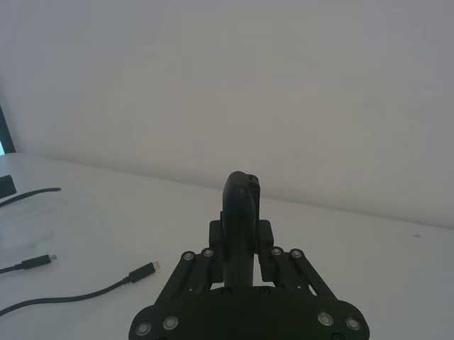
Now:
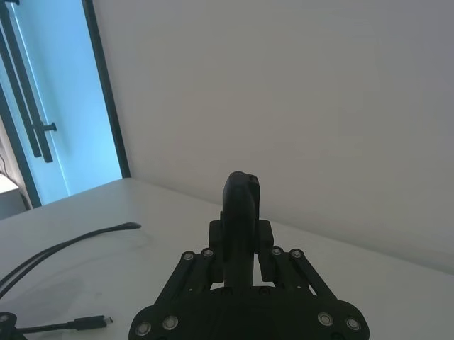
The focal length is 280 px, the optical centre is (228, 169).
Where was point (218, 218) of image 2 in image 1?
on the gripper
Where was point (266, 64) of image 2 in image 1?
[159, 55]
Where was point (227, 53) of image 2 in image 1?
[124, 40]
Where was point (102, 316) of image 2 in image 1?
[47, 255]
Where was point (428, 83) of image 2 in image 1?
[266, 83]
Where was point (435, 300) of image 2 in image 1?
[269, 213]
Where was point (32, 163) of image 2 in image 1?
out of view
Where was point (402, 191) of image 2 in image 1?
[254, 151]
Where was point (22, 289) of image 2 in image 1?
out of view
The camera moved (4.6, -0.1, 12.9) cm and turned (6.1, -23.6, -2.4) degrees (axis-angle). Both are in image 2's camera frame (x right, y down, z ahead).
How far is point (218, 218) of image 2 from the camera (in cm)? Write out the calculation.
Same point in image 1: it moves with the camera, so can't triangulate
Estimated depth ≈ 48.6 cm
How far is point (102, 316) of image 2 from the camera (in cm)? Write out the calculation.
Same point in image 1: (47, 255)
Lens distortion: small
Without the rotation = (47, 255) rotated by (-6.1, 23.6, 2.4) degrees = (176, 268)
Parallax in x = 176 - 102 = 74 px
Pixels from centre = 176 - 228 = -52 px
Depth = (focal length * move right - pixels from centre * move ahead) / parallax = (280 * 4.6 - (-52) * 12.9) / 74 = (1288 - (-670.8)) / 74 = 1958.8 / 74 = 26.5 cm
